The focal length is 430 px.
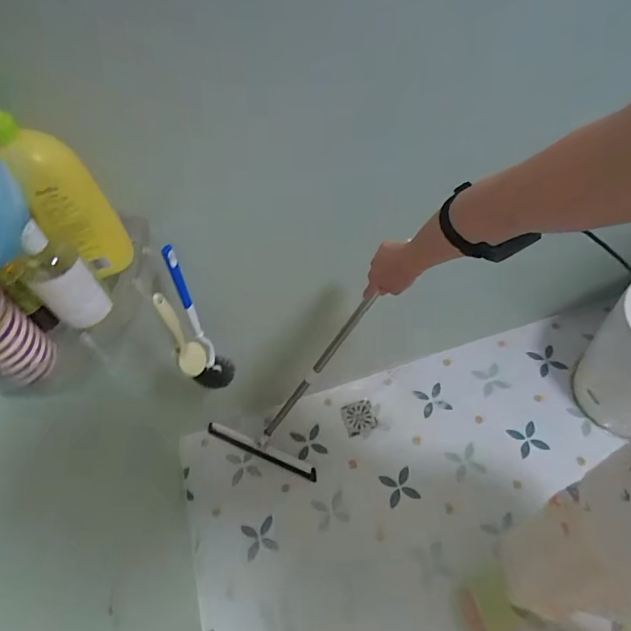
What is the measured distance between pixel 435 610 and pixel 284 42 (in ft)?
3.868

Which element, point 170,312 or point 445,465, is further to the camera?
point 445,465

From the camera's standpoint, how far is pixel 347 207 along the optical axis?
617 millimetres

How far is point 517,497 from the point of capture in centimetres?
112.4

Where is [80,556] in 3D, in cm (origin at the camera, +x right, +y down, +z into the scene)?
(-54.5, 55.8, 100.3)

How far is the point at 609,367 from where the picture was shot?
112.2 centimetres

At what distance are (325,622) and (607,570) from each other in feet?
2.440

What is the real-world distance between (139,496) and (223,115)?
1025mm

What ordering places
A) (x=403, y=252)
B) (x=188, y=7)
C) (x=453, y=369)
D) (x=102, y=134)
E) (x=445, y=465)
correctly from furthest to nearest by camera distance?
1. (x=453, y=369)
2. (x=445, y=465)
3. (x=403, y=252)
4. (x=102, y=134)
5. (x=188, y=7)

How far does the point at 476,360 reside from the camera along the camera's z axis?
1364 mm

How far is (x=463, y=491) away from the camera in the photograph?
3.743 ft

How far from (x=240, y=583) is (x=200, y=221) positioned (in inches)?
34.97

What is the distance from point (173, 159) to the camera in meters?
0.543

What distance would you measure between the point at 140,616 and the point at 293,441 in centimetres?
53.3

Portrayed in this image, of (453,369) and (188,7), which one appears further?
(453,369)

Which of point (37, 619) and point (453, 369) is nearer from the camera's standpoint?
point (37, 619)

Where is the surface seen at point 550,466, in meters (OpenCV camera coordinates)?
(0.635, 0.407, 1.169)

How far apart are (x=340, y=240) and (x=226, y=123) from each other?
0.840ft

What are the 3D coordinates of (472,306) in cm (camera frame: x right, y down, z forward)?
(46.7, -2.7, 128.1)

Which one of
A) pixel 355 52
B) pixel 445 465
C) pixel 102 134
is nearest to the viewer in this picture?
pixel 355 52

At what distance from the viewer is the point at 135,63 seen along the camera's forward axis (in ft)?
1.349

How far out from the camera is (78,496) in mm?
1053

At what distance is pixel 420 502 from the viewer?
1141 millimetres
